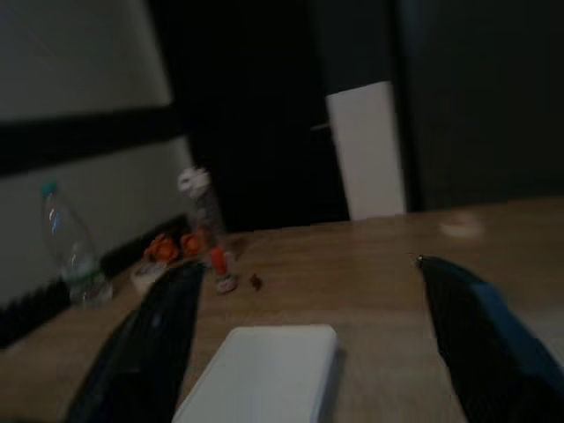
Say how much deeper the surface at x=95, y=292 sits than the surface at x=550, y=368. Use a full sentence.
Compared with the surface at x=550, y=368, the surface at x=95, y=292 is farther from the lens by 29in.
How far is the surface at x=348, y=152 to the surface at x=550, y=368? Use a full sentence.
The surface at x=348, y=152 and the surface at x=550, y=368 sit about 36in from each other.
From where this photo was taken, how far away is the surface at x=216, y=290? Use a full sentence.
The depth of the surface at x=216, y=290 is 28in.
Which is further off, the surface at x=72, y=300 or the surface at x=348, y=152? Use a full sentence.
Seen from the camera, of the surface at x=72, y=300 and the surface at x=348, y=152 the further one is the surface at x=348, y=152.
How far away does the surface at x=443, y=318 sit from the point where this was shot? Use a full sentence.
The scene depth at the surface at x=443, y=318 is 4in.
Estimate the camera's range to the surface at x=189, y=330. Use a full sentence.
The distance between the camera and the surface at x=189, y=330 comes out to 4in.
For the log: distance between the surface at x=95, y=292 and the surface at x=443, y=318? Use a full sentence.
Measured point to point, the surface at x=95, y=292 and the surface at x=443, y=318 are 34in apart.
